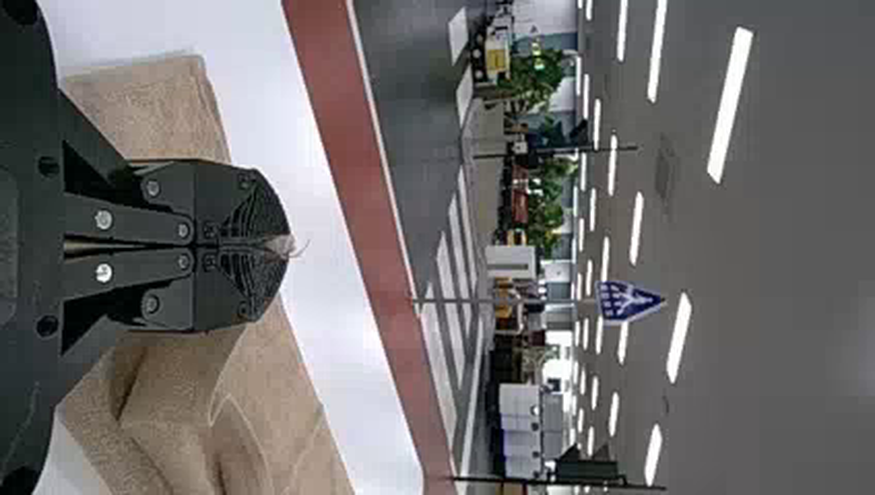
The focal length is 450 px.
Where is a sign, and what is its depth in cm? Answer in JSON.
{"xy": [628, 304], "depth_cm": 338.3}
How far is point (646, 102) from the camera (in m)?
6.442
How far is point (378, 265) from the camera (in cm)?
329.7
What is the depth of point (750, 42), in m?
3.332
